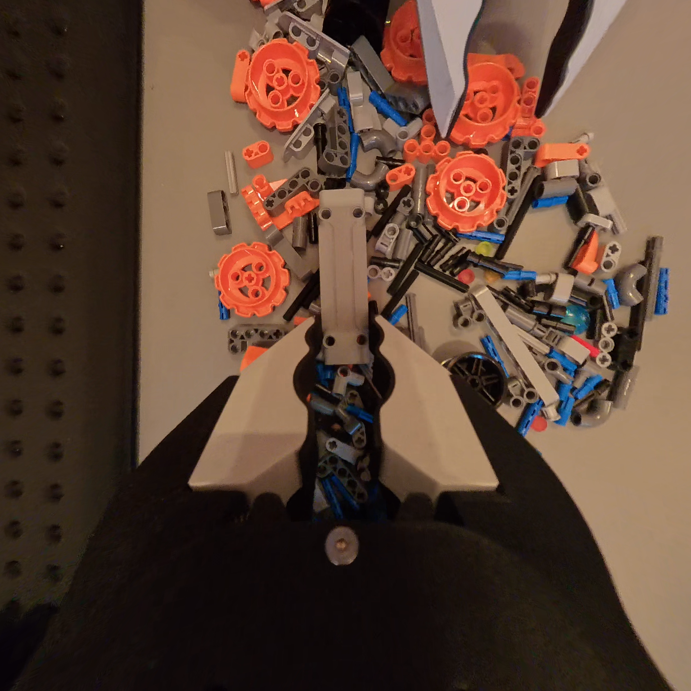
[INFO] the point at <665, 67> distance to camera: 150mm
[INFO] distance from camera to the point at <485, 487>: 63mm
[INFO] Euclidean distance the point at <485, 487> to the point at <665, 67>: 237mm
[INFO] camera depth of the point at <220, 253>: 166mm
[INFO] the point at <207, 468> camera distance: 66mm
